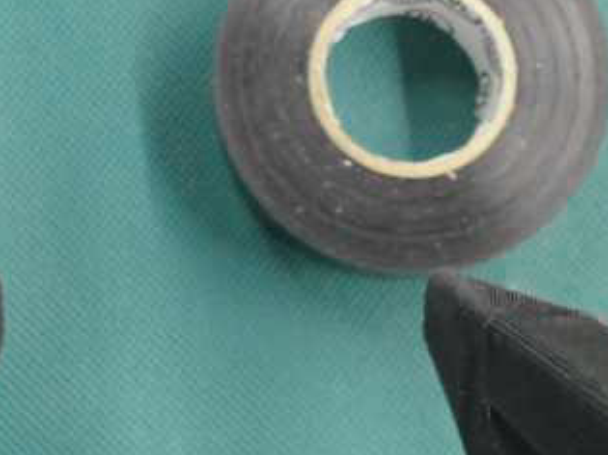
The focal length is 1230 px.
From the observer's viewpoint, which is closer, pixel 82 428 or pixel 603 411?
pixel 603 411

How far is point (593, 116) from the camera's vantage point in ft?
0.719

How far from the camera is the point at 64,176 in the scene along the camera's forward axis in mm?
228

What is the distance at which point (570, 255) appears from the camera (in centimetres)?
23.4

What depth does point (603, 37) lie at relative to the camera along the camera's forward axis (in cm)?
22.1

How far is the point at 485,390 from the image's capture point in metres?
0.144

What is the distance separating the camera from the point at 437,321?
163mm

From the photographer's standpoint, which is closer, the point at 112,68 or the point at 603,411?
the point at 603,411

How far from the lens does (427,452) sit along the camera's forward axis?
228 mm

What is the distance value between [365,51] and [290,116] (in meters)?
0.028

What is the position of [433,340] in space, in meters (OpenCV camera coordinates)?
(0.017, 0.015, 0.166)

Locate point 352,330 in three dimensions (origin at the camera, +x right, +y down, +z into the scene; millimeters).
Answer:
(9, 19, 229)

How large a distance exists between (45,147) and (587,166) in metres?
0.098

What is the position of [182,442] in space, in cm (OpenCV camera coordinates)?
(-2.2, 4.0, 22.4)

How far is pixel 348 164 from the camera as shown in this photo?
21.5 centimetres

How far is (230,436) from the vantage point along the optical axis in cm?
22.5

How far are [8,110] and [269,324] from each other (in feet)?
0.208

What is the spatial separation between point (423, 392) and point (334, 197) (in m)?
0.042

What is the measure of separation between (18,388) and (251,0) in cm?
8.2

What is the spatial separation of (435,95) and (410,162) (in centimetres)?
2.5

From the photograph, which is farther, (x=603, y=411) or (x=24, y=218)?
(x=24, y=218)
